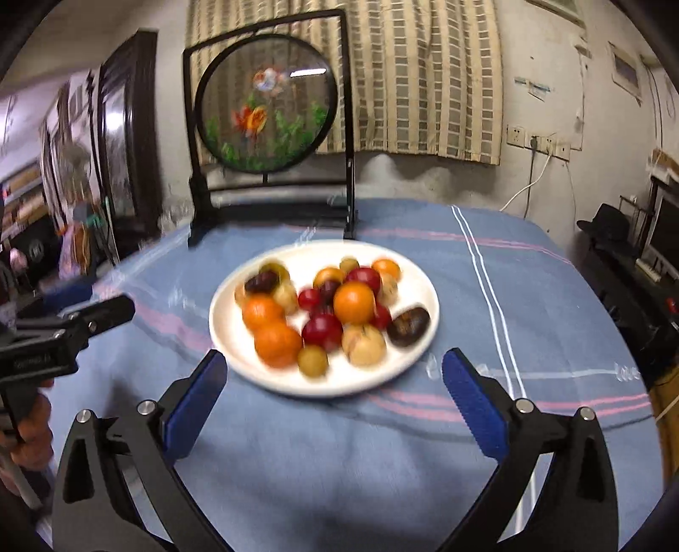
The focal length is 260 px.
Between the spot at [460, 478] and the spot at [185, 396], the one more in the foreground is the spot at [185, 396].
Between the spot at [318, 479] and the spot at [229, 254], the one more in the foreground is the spot at [318, 479].
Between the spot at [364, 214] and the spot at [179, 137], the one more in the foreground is the spot at [364, 214].
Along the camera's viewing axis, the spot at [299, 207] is 19.8 inches out.
